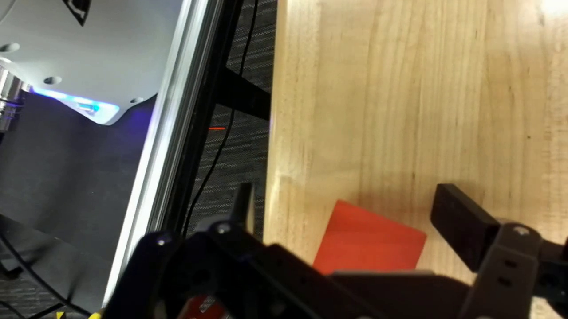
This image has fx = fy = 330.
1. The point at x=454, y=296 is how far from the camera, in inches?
3.4 inches.
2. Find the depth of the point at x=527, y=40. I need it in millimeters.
Close to 151 millimeters.
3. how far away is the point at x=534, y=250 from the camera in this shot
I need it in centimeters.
Roughly 10.4 centimeters from the viewpoint.
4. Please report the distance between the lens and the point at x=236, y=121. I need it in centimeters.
Maybe 132.7 centimeters.
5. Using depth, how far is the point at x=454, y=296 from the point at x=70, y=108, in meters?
Straight line: 0.408 meters.
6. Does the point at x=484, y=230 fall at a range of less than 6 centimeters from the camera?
no
